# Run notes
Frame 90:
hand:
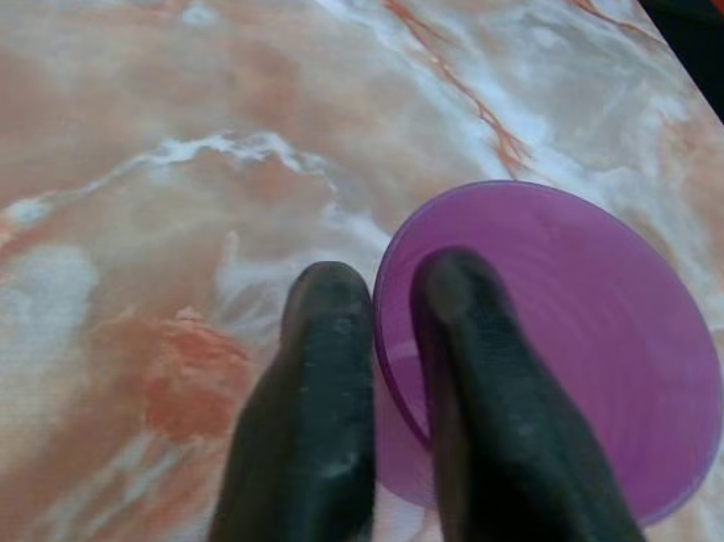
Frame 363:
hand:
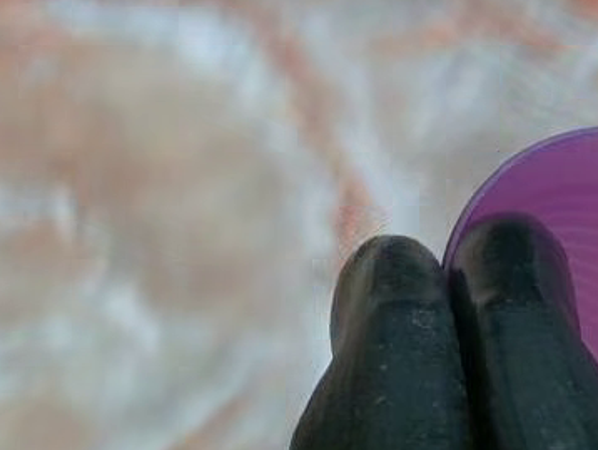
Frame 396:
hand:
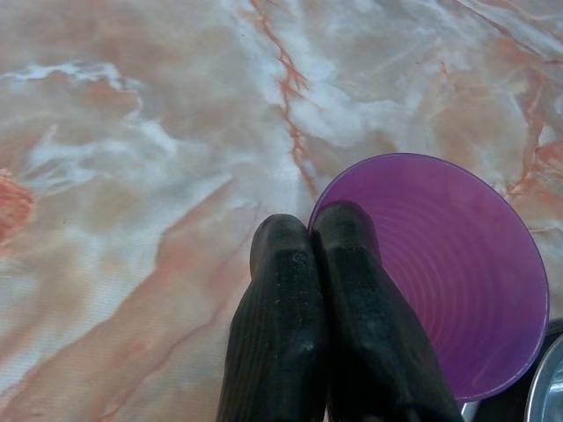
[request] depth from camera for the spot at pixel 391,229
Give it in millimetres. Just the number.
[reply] 140
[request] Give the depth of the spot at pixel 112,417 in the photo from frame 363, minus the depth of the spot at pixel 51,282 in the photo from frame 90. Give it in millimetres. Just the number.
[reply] 55
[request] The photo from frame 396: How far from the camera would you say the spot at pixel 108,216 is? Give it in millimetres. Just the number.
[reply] 188
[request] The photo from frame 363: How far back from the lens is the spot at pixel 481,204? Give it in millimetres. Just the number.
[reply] 116
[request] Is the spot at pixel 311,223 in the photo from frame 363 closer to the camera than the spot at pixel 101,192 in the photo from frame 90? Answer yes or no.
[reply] no
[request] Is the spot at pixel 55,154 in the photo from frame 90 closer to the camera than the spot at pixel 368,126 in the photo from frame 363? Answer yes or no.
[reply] yes
